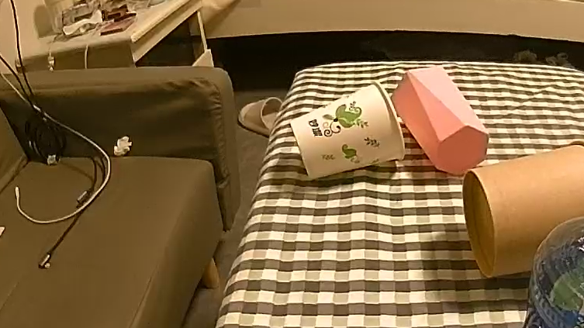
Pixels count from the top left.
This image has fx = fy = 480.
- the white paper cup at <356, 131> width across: 58 millimeters
